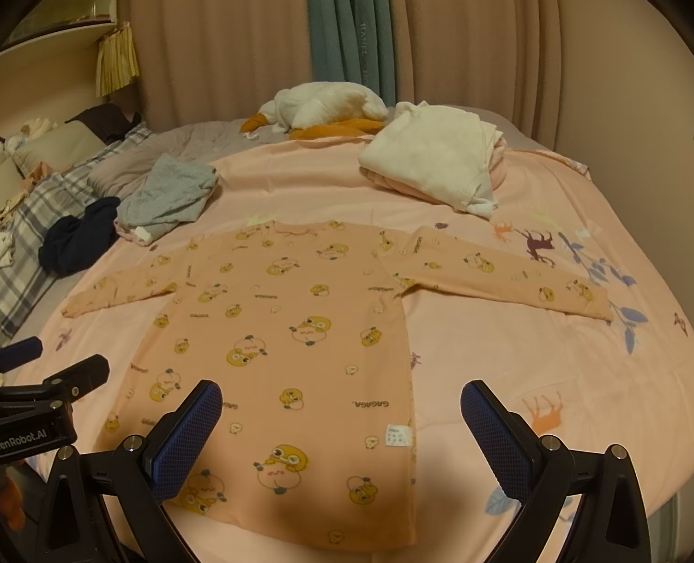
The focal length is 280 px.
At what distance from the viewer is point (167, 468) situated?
0.056 m

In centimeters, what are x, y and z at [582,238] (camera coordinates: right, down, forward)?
(48.8, -10.0, 43.4)

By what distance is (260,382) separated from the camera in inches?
10.71

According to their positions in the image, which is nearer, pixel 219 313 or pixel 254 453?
pixel 254 453

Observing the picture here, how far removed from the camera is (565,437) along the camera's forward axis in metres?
0.187

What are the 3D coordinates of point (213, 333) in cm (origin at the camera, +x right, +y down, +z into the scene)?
(-16.9, 6.3, 32.7)

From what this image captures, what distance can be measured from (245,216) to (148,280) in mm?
244

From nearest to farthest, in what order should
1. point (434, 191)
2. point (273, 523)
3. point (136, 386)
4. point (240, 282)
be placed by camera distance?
point (273, 523)
point (136, 386)
point (240, 282)
point (434, 191)

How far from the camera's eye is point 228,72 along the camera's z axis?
1044 mm

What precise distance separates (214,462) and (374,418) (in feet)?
0.516

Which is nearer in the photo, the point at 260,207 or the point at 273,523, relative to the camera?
the point at 273,523

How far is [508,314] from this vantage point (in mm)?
317

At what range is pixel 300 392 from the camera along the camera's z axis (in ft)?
0.862

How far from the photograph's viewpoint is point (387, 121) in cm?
74.1

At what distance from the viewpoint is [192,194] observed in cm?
59.9

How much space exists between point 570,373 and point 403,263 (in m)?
0.272

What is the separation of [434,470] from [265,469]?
0.482ft

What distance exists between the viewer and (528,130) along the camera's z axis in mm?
1135

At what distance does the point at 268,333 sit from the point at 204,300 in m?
0.133

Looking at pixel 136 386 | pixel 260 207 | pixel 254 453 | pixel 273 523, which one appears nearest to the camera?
pixel 273 523

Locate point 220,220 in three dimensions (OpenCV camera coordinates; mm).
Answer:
(-278, -138, 575)

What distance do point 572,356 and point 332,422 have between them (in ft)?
0.955
